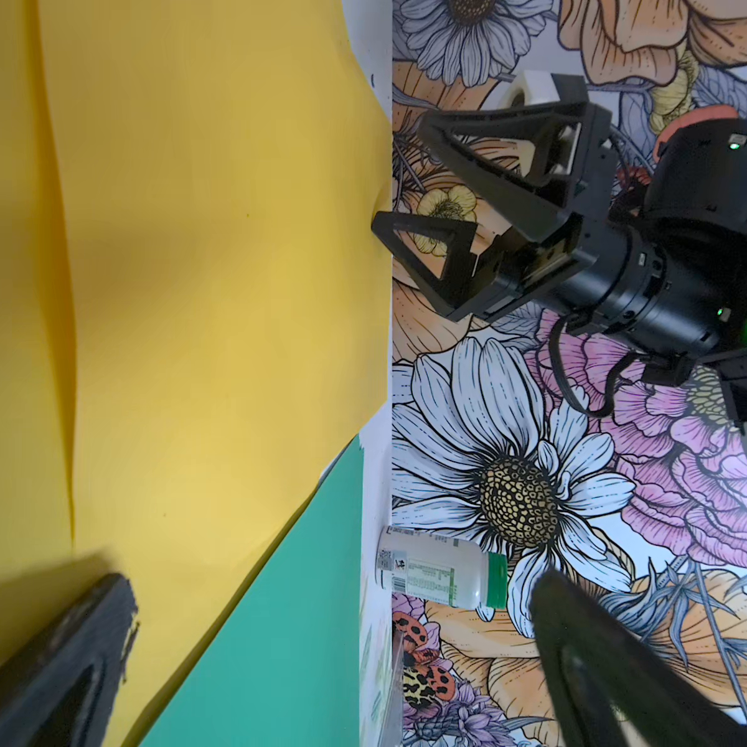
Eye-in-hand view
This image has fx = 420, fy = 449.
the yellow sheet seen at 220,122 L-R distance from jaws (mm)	34 to the left
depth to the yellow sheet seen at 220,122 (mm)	122
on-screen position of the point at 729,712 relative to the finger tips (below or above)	below
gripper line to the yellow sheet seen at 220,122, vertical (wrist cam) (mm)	91 up
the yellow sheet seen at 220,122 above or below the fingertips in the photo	above
